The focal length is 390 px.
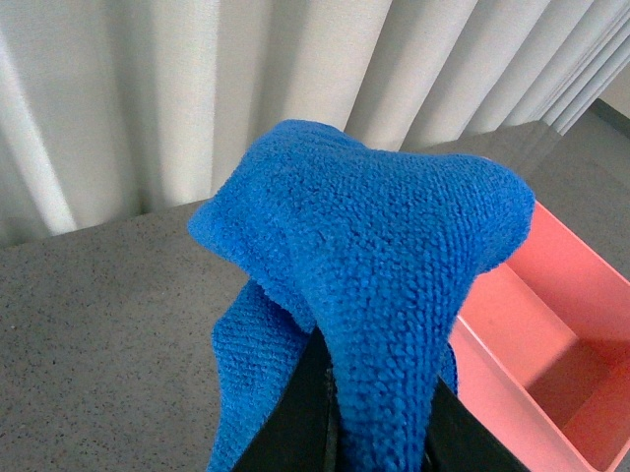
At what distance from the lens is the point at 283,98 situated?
508mm

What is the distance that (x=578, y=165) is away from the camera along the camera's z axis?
878 mm

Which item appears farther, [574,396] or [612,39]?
[612,39]

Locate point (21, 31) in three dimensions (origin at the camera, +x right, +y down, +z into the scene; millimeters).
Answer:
(-211, -151, 281)

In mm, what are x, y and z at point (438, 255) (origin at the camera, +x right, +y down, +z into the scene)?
(23, 2, 73)

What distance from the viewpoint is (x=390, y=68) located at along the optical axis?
562 millimetres

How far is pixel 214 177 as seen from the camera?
524 millimetres

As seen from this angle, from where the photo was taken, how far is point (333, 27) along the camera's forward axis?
43.1 centimetres

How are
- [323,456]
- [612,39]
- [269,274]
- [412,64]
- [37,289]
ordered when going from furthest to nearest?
[612,39], [412,64], [37,289], [269,274], [323,456]

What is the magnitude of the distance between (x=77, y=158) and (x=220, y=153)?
0.528 ft

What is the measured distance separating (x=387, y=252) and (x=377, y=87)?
57.5 centimetres

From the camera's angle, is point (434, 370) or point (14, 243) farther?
point (14, 243)

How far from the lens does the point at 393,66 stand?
558 mm

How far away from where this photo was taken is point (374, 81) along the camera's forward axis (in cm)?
58.4

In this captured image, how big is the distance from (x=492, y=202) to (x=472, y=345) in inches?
12.12

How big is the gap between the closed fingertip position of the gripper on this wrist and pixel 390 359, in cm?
3.8

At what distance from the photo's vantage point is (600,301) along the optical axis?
49.6 cm

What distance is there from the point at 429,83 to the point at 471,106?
0.171 meters

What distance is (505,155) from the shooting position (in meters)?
0.824

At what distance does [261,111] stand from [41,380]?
381 mm

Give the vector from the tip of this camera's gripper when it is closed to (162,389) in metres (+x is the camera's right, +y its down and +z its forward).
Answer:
(-0.153, 0.119, 0.269)

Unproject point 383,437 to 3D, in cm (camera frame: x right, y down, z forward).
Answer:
(1.1, 3.0, 6.0)

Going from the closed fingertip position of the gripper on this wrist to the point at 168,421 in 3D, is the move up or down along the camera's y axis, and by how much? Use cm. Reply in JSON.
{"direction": "down", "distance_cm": 14.2}

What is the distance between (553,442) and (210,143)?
0.451 metres

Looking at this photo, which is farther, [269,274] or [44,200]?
[44,200]

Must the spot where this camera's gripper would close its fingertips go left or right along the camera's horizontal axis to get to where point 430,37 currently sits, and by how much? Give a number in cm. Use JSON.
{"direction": "right", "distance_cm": 14.6}

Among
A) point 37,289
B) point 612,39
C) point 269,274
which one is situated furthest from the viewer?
point 612,39
